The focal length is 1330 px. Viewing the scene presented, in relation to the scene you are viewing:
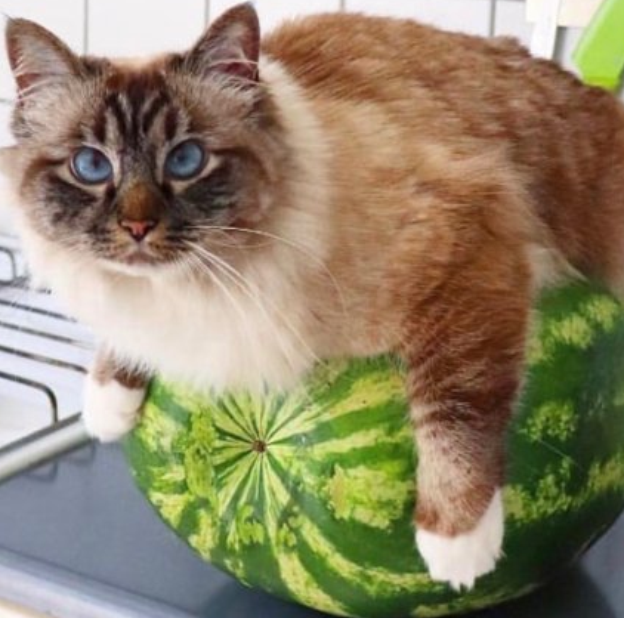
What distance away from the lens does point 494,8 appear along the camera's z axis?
4.90ft

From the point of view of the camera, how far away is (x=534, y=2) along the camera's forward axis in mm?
1455

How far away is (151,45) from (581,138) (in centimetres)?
80

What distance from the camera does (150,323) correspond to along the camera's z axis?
918 millimetres

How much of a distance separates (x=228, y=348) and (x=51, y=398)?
1.39 feet

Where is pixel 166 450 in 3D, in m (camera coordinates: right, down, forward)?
(-0.11, 0.10, 0.96)

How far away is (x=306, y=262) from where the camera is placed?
90 cm

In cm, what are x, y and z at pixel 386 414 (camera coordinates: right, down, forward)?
(5, 7, 89)

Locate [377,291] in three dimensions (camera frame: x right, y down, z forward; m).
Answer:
(0.04, -0.01, 0.90)

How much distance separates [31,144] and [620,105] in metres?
0.53

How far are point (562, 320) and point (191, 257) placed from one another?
0.88 feet

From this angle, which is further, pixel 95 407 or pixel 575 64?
pixel 575 64

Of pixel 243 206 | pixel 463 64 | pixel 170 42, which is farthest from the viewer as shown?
pixel 170 42

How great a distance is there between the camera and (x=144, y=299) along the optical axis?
3.00 feet

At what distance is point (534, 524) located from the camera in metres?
0.92

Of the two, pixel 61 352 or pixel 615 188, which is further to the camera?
pixel 61 352

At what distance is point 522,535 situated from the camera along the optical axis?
36.2 inches

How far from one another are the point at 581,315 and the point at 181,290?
0.94 feet

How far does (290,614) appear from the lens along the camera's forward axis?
38.3 inches

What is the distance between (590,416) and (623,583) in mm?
180

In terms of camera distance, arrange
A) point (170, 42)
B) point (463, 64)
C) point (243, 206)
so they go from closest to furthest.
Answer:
point (243, 206) < point (463, 64) < point (170, 42)

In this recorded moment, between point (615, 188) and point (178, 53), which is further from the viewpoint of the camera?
point (615, 188)

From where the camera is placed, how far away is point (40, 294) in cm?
167
